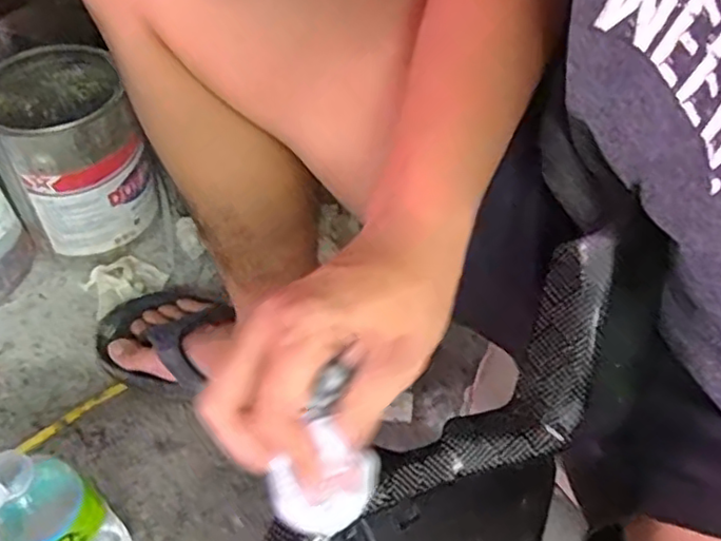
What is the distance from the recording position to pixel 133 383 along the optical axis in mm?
651

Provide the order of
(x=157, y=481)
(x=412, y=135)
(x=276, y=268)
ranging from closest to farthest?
(x=412, y=135), (x=276, y=268), (x=157, y=481)

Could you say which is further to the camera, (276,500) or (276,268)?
(276,268)

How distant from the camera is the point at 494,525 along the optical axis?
0.338 metres

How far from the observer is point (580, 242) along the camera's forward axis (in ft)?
1.027

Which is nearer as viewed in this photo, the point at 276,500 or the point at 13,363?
the point at 276,500

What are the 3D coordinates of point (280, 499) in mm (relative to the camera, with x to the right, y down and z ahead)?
(-34, 94, 267)

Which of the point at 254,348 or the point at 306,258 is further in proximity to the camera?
the point at 306,258

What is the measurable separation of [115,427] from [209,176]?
1.150 feet

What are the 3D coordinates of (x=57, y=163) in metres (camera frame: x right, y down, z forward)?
(-0.312, -0.109, 0.642)

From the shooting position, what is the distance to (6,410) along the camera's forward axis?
2.131 ft

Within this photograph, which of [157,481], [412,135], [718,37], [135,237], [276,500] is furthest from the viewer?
[135,237]

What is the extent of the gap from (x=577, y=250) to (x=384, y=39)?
5.99 inches

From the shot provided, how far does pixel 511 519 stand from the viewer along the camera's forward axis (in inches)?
13.66

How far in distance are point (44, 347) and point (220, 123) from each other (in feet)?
1.463

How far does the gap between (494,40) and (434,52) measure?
0.093 ft

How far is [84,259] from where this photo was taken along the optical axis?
29.58 inches

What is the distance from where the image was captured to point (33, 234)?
74.0 centimetres

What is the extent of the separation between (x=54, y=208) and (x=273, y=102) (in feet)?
1.378

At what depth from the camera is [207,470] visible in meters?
0.614

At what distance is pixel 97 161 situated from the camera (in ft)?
2.189

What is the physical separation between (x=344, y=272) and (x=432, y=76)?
117mm

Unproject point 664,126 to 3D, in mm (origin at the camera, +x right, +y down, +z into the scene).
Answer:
(119, -57, 270)
